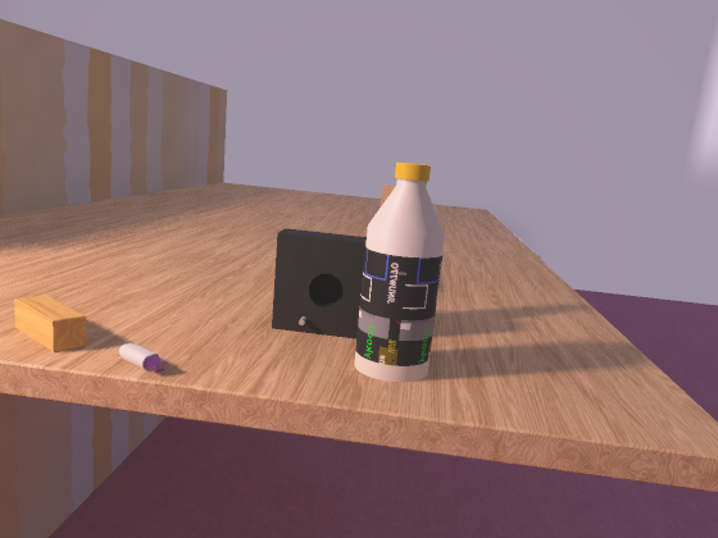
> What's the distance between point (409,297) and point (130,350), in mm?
241 millimetres
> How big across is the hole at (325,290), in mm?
37 millimetres
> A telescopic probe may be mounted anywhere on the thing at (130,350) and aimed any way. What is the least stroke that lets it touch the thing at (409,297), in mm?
164 millimetres
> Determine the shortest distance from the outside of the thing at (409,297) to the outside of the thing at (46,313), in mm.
242 millimetres
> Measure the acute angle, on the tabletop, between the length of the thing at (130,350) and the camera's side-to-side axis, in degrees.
38°
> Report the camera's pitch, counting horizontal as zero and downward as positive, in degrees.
12°
